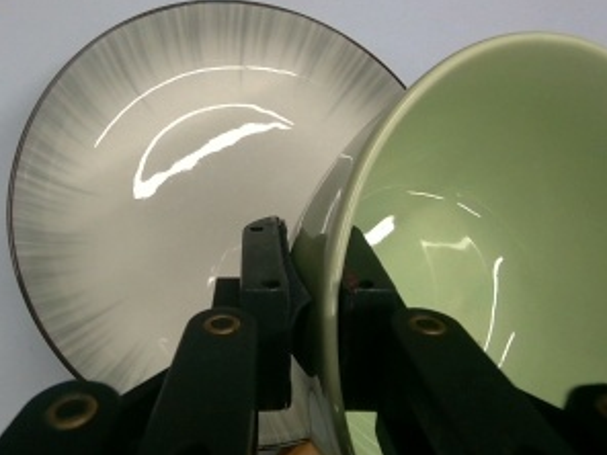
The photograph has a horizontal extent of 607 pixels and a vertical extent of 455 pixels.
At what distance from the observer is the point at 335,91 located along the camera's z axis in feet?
0.950

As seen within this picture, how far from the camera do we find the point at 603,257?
0.181 m

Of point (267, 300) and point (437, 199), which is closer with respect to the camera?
point (267, 300)

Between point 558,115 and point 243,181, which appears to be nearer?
point 558,115

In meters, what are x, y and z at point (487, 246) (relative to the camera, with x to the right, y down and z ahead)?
(0.075, 0.008, 0.192)

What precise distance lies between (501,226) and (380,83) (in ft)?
0.479

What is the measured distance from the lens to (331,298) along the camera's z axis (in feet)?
0.267

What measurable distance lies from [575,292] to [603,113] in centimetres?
7.4

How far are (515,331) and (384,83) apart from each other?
7.01 inches

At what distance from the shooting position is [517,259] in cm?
19.2

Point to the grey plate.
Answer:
(158,201)

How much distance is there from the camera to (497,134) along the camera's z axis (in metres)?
0.164

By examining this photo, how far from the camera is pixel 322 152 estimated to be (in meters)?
0.288

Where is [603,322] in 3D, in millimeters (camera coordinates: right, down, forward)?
(113, 36, 181)

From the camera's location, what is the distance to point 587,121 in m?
0.150

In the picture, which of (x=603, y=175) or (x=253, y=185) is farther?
(x=253, y=185)

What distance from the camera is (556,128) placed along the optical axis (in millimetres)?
157

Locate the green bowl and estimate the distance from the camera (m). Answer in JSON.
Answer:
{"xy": [528, 224], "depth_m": 0.188}
